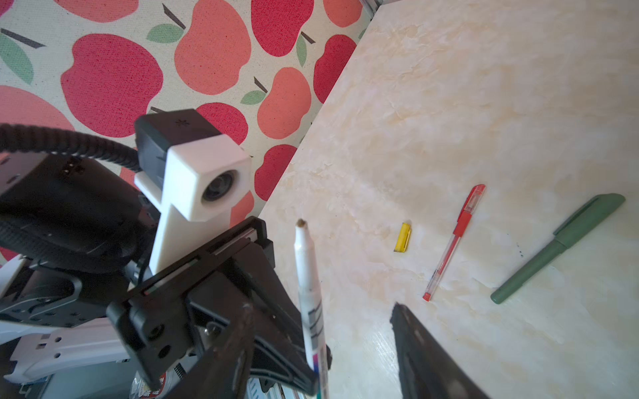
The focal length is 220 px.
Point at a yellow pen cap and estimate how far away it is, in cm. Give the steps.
Pixel: (403, 237)
Edges: (399, 252), (409, 222)
Size in the image = √((409 − 399)² + (252 − 222)²) = 32 px
Physical size ≈ 4.4 cm
Distance = focal length × physical size ÷ size in the image = 220 × 4.4 ÷ 32 = 30.3 cm
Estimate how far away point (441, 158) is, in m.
0.331
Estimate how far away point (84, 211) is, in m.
0.117
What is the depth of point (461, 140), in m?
0.321
